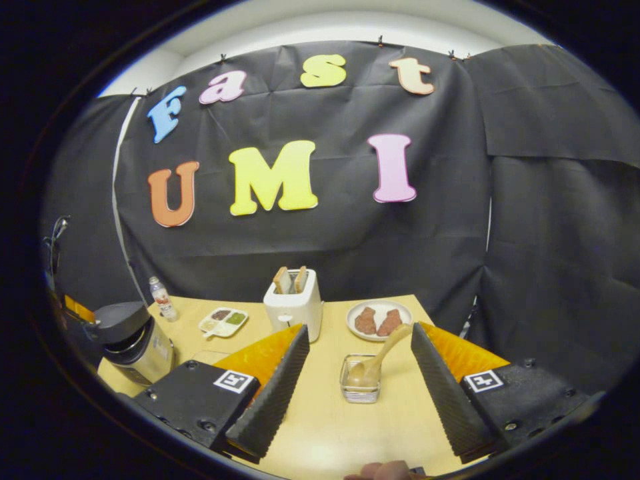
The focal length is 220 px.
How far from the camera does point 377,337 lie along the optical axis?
0.540 meters

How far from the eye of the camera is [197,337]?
57.2 centimetres

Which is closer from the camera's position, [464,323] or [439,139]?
[439,139]

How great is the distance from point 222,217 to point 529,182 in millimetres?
1287

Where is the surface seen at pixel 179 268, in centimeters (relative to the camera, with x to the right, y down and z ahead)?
(-69.3, 14.6, 86.5)

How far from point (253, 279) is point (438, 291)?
859 mm

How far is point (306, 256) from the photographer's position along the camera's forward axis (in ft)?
2.927

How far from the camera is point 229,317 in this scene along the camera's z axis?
2.242 feet

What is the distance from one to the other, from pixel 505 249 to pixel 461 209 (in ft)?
0.988

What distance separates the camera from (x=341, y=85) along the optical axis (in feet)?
2.348

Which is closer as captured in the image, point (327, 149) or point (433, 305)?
point (327, 149)

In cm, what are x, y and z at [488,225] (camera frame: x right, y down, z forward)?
(79.6, -8.8, 79.6)

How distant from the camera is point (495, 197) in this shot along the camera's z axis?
724 mm

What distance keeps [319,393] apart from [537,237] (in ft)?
3.077

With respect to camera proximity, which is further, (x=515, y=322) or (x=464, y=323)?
(x=464, y=323)

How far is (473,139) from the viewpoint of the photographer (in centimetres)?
71.0

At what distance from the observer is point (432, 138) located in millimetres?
737

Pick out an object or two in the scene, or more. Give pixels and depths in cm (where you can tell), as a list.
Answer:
- table (329, 433)
- chopstick holder (360, 389): 31.7 cm
- wooden spoon (382, 353): 35.4 cm
